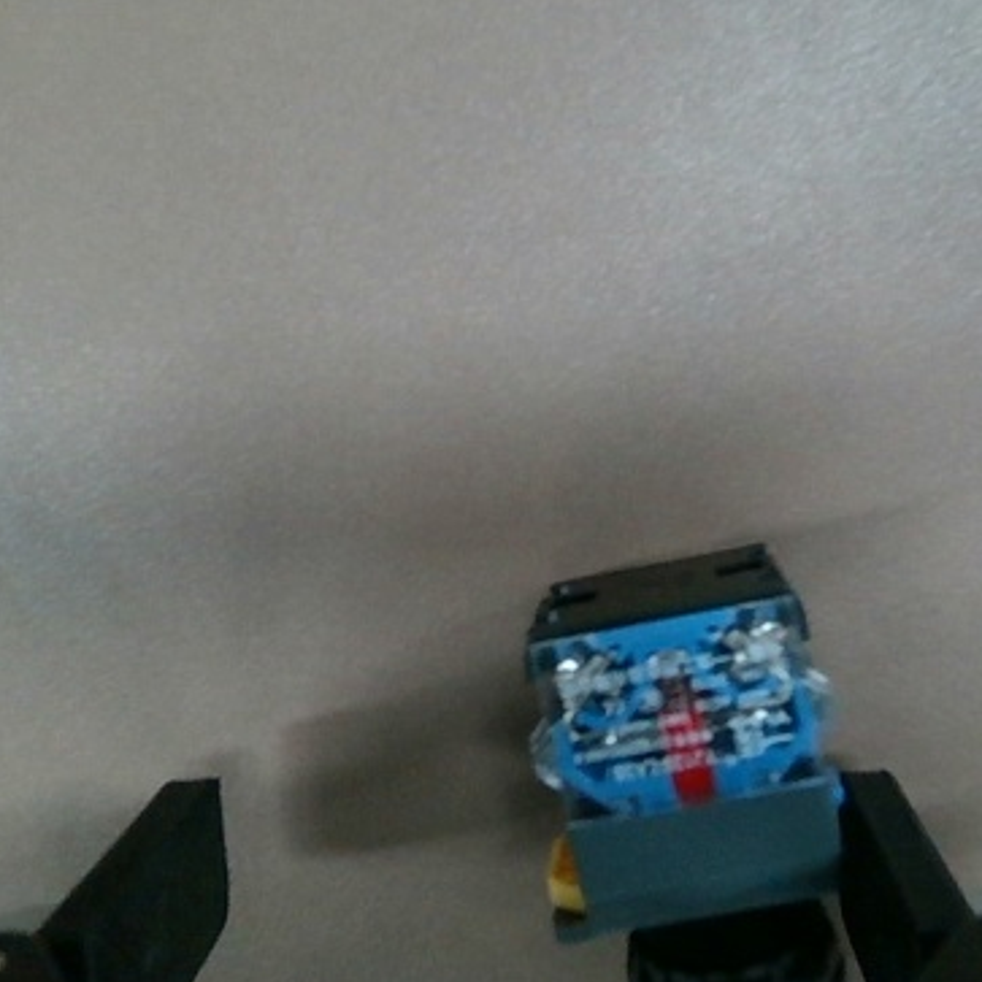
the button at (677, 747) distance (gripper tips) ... 5 centimeters.
